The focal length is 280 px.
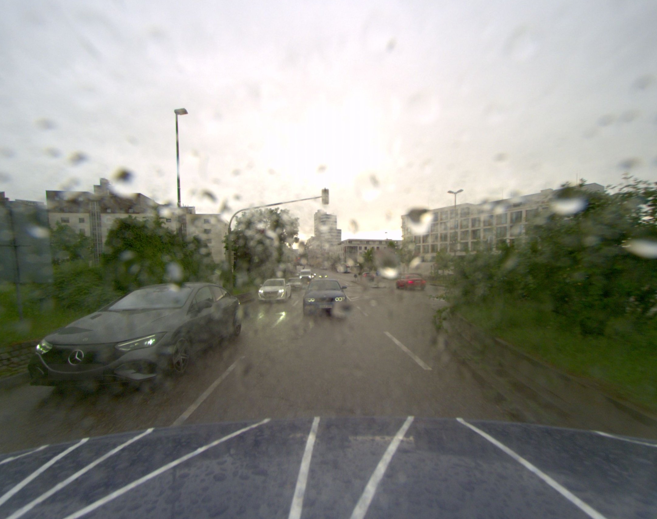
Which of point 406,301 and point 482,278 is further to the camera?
point 406,301

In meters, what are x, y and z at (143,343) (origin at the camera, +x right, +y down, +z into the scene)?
(-2.66, 1.20, 3.76)

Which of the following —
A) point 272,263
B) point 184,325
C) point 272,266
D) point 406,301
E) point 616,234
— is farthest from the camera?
point 272,263

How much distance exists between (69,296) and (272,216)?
24954 millimetres

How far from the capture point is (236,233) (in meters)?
33.5

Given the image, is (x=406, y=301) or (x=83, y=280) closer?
(x=83, y=280)

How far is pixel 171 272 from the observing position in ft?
38.3

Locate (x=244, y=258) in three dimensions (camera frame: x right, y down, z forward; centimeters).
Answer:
(-1143, -13, 3656)

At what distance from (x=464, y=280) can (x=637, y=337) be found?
443cm

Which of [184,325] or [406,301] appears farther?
[406,301]

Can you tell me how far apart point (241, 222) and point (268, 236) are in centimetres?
425

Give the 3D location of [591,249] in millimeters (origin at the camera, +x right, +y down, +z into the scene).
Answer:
(3175, -110, 3538)

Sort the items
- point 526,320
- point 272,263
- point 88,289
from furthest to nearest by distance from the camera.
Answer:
point 272,263 → point 88,289 → point 526,320

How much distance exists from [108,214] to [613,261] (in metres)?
91.1

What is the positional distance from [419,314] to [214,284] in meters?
12.0

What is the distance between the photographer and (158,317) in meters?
4.72

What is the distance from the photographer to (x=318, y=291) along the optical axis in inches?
461

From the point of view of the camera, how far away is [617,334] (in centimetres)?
356

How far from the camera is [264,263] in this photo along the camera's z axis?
3536cm

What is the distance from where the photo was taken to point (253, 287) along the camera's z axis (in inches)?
949

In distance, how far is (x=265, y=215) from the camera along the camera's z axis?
3202 cm

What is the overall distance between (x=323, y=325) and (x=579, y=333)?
21.8 ft

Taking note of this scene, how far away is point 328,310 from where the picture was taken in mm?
10187
